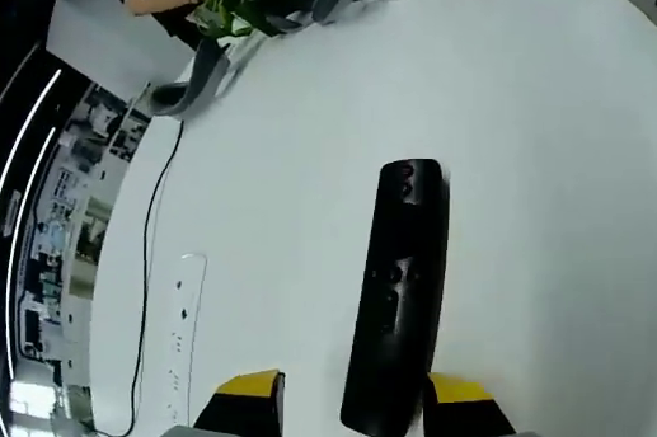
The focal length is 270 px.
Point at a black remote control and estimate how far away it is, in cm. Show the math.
Position in the image: (398, 294)
Opposite edges: (361, 292), (440, 305)
Apparent size = sqrt((440 - 361)^2 + (305 - 292)^2) = 80 px
True size ≈ 4.1 cm
Depth = focal length * true size / apparent size = 270 * 4.1 / 80 = 13.8 cm
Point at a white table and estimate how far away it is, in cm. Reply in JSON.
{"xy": [571, 169], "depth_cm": 11.8}
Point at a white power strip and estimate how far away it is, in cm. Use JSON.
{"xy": [183, 322], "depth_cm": 22.3}
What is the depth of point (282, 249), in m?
0.190
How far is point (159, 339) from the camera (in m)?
0.240
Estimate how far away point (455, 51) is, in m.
0.179
